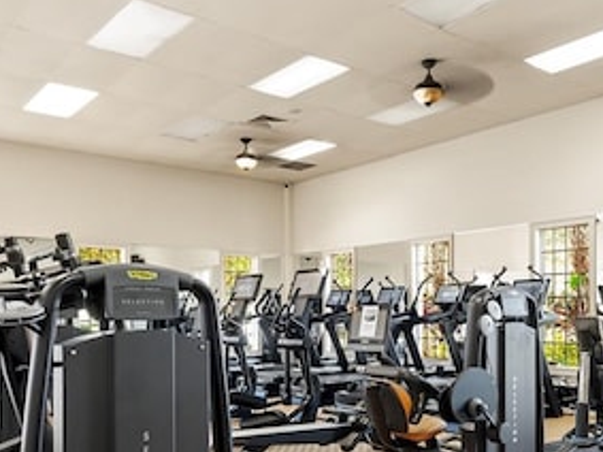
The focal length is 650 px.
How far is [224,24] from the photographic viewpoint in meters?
5.94

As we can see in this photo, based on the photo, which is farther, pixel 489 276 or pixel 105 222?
pixel 105 222

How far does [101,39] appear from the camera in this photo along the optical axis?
6299 millimetres

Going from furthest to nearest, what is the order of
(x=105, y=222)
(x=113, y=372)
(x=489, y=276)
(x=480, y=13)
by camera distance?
(x=105, y=222) > (x=489, y=276) > (x=480, y=13) > (x=113, y=372)

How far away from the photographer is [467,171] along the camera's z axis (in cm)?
920

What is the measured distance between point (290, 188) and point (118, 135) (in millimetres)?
3945

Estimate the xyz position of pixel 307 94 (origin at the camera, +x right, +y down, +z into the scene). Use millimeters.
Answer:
(93, -1480, 7757)

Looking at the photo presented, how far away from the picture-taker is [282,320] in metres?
7.74

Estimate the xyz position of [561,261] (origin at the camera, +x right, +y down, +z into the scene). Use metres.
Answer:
(3.24, 0.45, 7.91)

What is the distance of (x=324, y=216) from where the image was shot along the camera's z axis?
11691mm

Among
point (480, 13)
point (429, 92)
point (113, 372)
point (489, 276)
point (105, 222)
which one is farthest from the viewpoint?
point (105, 222)

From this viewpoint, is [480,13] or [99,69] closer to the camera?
[480,13]

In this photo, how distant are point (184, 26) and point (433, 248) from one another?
5.43m

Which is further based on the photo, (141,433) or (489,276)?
(489,276)

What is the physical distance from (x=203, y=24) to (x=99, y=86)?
2055 mm

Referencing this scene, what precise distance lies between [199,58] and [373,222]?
4839 millimetres

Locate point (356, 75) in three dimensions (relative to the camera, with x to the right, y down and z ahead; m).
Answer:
(0.61, -1.56, 7.12)

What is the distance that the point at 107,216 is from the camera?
10.5m

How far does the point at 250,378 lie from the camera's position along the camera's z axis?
761 cm

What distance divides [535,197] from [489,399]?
4.83 m

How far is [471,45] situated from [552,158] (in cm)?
250

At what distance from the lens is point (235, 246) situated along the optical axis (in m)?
11.7

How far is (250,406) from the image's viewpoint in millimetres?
7028
